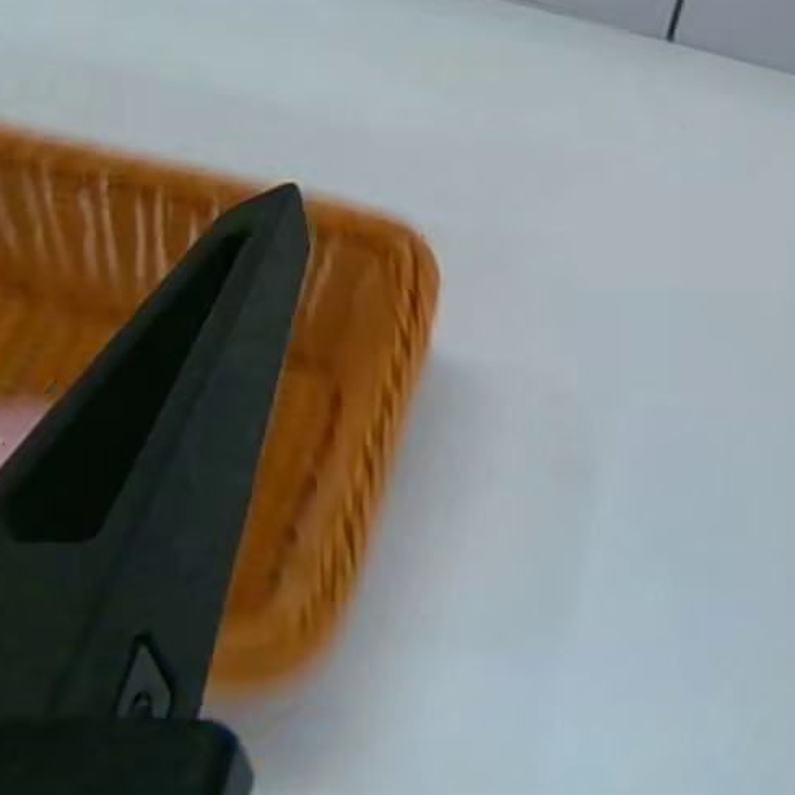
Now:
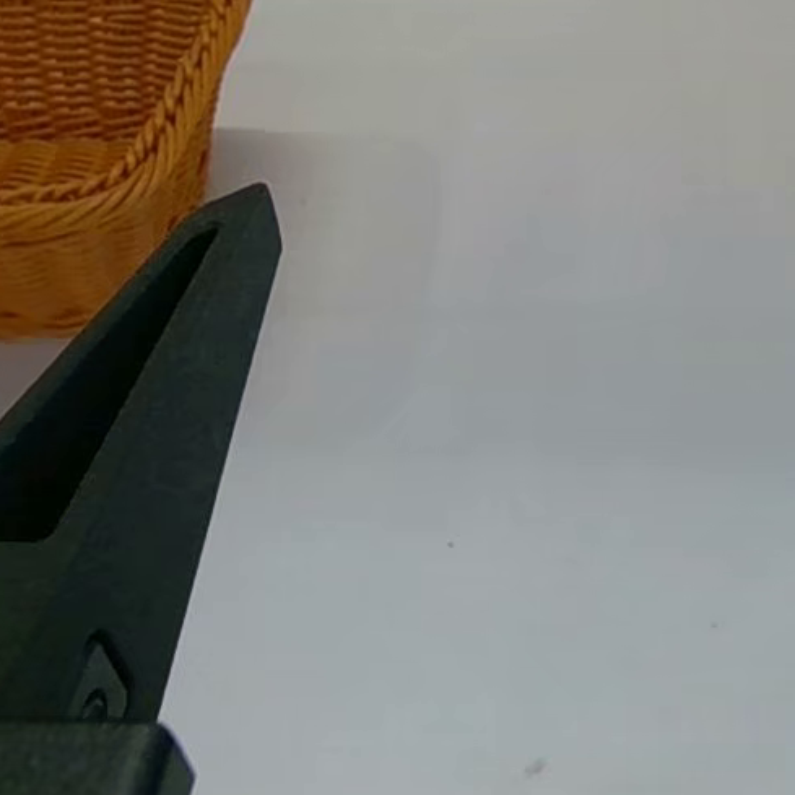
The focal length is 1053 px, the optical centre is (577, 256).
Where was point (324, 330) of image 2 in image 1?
[462, 679]
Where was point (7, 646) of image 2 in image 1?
on the gripper
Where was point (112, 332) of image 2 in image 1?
on the gripper
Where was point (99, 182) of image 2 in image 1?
[284, 623]
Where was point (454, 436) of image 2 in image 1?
out of view
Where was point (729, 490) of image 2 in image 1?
out of view
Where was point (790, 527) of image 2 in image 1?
out of view
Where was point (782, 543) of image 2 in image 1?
out of view
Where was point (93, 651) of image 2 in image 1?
on the gripper
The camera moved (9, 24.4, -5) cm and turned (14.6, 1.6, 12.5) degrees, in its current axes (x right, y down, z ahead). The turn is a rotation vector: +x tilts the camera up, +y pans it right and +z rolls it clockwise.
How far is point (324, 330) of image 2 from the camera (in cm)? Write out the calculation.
Same point in image 1: (462, 679)
Lens distortion: small
Corrected for the turn = (462, 679) rotated by (-14.6, -1.6, -12.5) degrees = (554, 1056)
Disparity in y = 1056 - 330 = 726 px
Pixels from centre = 1056 - 256 = 800 px
Depth = (focal length * move down - pixels from centre * move ahead) / disparity = (1053 * 24.4 - 800 * (-5)) / 726 = (25693.2 - (-4000)) / 726 = 29693.2 / 726 = 40.9 cm
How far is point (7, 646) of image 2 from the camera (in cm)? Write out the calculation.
Same point in image 1: it moves with the camera, so can't triangulate
Depth by eye ~ 6.8 cm
